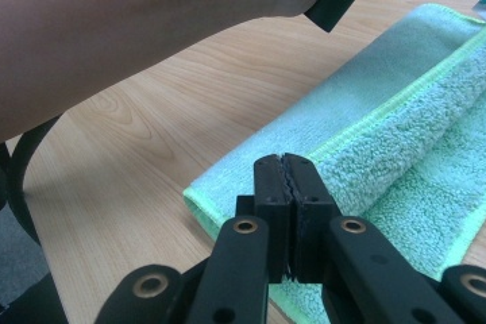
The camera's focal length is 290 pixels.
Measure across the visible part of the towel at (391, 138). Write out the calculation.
Actual size: about 12.5 cm
Endpoints: (339, 71), (470, 240)
Size in the image = sqrt((470 - 339)^2 + (240 - 71)^2) = 214 px
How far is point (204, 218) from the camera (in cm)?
15.5
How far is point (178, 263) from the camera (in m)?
0.154
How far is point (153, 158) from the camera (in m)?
0.221
